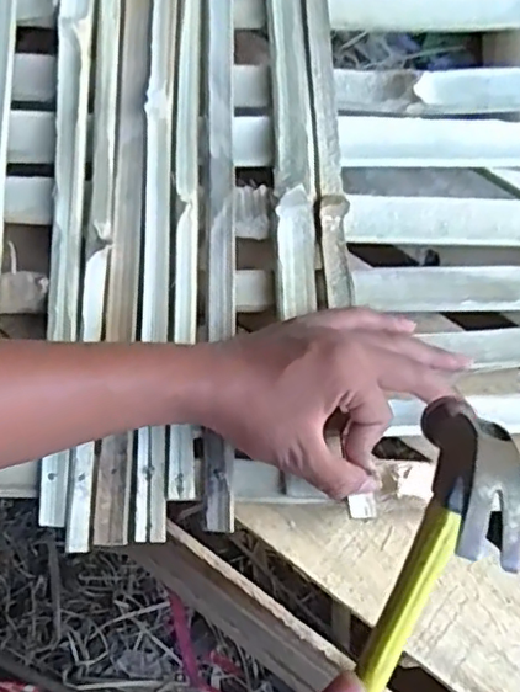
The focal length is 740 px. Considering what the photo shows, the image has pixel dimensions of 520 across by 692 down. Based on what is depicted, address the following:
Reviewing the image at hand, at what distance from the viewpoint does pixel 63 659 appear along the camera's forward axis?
0.72 metres

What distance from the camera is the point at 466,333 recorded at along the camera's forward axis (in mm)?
504

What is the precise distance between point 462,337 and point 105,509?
0.844 ft

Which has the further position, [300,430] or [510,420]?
[510,420]

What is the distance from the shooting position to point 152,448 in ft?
1.51

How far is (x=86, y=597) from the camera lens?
75.1 centimetres

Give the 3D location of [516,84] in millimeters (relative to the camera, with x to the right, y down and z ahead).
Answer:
(180, -178, 584)

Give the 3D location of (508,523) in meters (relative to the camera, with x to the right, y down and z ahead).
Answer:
(0.088, 0.065, 0.264)

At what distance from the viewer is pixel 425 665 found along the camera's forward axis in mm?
435

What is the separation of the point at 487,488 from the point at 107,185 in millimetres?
345

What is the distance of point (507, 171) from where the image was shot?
1.827 ft

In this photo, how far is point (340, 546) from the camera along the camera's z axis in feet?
1.52

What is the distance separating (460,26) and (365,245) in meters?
0.19

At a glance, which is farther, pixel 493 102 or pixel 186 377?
pixel 493 102

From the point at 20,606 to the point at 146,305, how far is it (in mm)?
424

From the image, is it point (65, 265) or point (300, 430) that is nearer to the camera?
point (300, 430)

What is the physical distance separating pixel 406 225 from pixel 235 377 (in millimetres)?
191

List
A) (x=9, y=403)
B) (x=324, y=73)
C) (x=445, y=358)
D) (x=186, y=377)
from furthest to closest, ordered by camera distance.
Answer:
(x=324, y=73), (x=445, y=358), (x=186, y=377), (x=9, y=403)

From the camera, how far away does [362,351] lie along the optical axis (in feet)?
1.44

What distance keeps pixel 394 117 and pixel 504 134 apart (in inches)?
3.01

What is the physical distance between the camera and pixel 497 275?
1.719 ft

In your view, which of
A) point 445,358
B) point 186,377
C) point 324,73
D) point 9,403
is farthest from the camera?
point 324,73

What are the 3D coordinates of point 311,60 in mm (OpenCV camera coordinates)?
(32, -187, 552)
